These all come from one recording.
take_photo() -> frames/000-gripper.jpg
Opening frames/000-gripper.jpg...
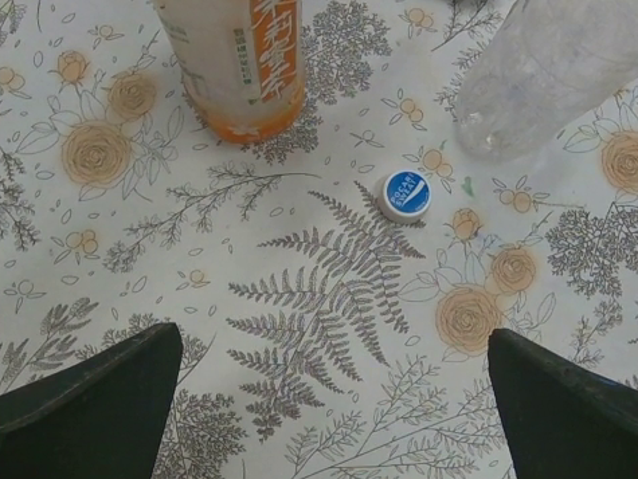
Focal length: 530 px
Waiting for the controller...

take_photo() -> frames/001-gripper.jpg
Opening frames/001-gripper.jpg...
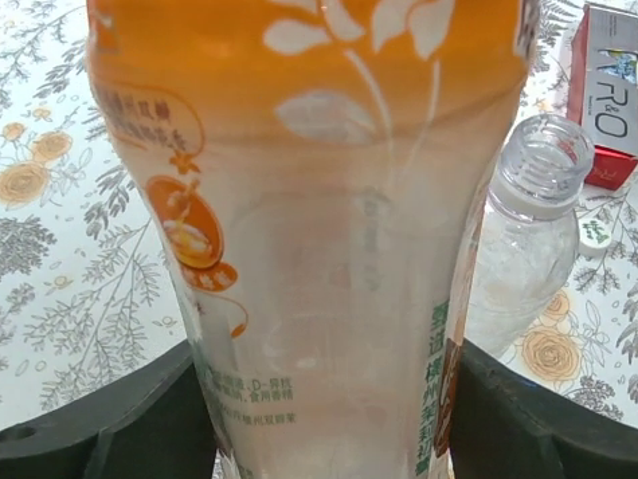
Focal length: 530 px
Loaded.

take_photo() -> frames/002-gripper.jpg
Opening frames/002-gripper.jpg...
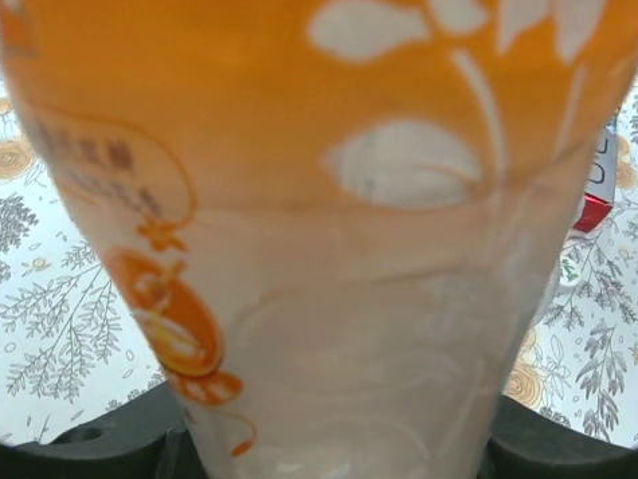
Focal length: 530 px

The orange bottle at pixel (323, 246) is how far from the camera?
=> 2.0 inches
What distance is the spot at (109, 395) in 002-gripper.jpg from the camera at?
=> 12.7 inches
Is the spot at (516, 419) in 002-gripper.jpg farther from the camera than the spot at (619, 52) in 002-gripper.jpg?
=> yes
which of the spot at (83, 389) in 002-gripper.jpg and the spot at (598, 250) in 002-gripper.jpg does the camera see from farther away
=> the spot at (598, 250) in 002-gripper.jpg
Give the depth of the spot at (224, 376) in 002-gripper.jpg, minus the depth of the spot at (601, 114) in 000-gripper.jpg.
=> -10.8 inches
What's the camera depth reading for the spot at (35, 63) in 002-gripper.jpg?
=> 1.8 inches
